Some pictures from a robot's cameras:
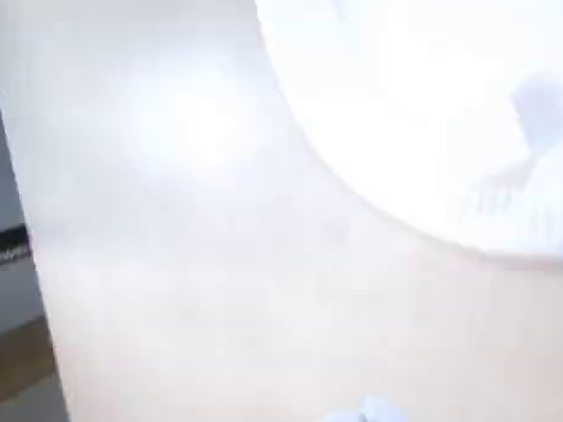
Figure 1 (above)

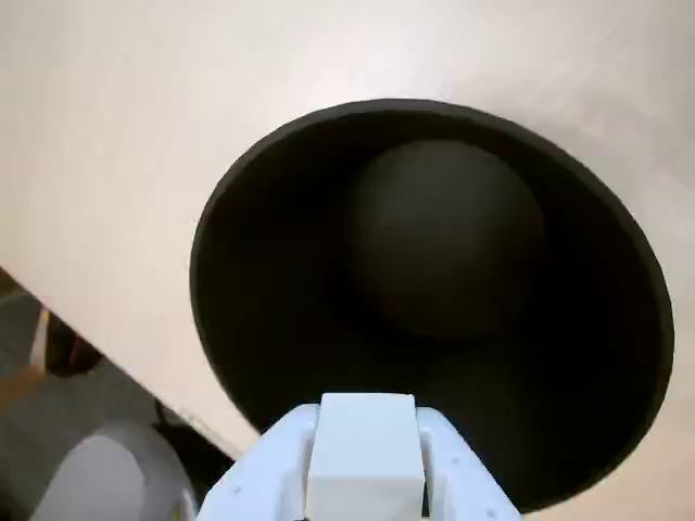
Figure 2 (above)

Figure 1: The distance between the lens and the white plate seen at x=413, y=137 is 0.210 metres.
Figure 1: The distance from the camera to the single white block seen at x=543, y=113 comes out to 0.182 metres.
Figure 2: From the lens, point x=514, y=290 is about 0.251 metres away.
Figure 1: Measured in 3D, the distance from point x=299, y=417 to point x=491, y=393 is 0.098 metres.
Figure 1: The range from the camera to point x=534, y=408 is 0.211 metres.
